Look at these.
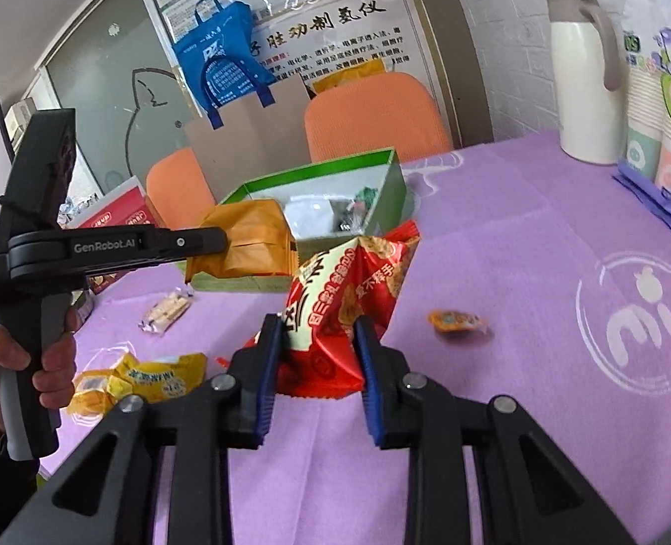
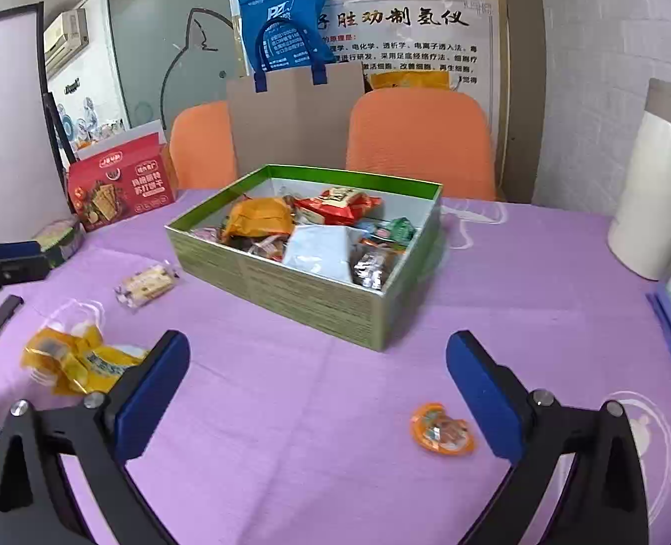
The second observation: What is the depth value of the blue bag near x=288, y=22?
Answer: 686 mm
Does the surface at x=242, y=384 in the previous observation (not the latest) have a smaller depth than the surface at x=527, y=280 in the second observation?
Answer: yep
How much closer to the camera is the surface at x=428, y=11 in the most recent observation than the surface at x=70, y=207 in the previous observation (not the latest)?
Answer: 787 mm
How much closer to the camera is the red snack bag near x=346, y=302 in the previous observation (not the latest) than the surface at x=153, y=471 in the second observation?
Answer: 48 mm
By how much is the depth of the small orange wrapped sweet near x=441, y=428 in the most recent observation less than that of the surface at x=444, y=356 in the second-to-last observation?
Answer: 35 mm
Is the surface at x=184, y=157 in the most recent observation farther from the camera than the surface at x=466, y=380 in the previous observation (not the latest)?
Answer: yep
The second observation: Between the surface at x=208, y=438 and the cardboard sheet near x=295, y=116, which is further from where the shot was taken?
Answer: the cardboard sheet near x=295, y=116
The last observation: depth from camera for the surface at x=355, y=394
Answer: 229 mm
